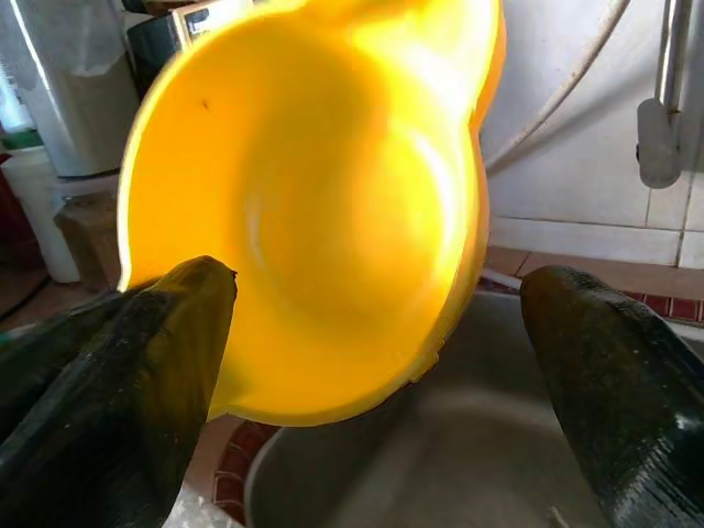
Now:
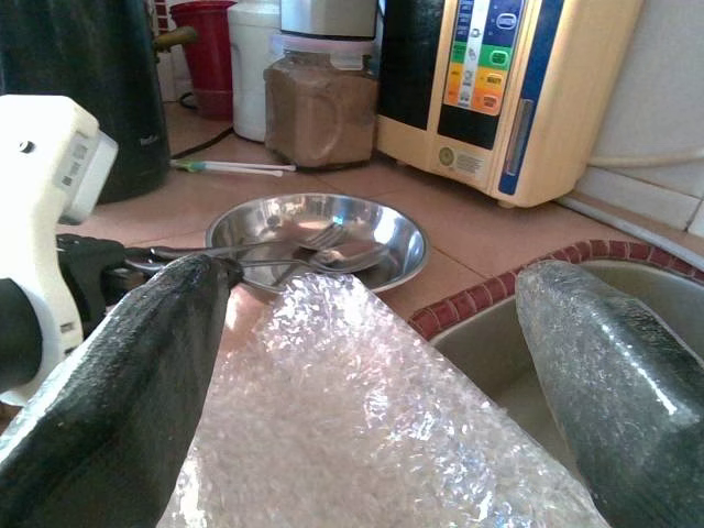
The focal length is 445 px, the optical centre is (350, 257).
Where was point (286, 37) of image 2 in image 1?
[61, 185]
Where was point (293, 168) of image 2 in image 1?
hidden
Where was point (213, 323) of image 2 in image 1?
on the gripper
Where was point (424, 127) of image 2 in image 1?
hidden
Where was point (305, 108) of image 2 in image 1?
[103, 245]
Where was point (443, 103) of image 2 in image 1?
hidden
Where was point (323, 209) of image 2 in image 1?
hidden
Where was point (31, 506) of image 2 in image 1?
on the gripper
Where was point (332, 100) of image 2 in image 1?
hidden
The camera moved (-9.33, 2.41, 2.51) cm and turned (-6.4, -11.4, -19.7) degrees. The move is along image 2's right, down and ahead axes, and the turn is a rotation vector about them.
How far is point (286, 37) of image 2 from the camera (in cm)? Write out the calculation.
Match in image 1: (61, 185)
Lens distortion: small
Without the rotation = (61, 185) rotated by (6.4, 11.4, 19.7) degrees = (210, 69)
Parallax in x = 210 - 286 = -76 px
Pixels from centre = 210 - 350 = -140 px
Depth = (focal length · move right - pixels from centre · move ahead) / parallax = (445 · (-9.33) - (-140) · 2.51) / (-76) = (-4151.85 - (-351.4)) / (-76) = -3800.45 / (-76) = 50.0 cm
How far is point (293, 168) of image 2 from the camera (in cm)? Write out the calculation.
Match in image 1: hidden, so can't triangulate
Depth by eye ≈ 54.4 cm
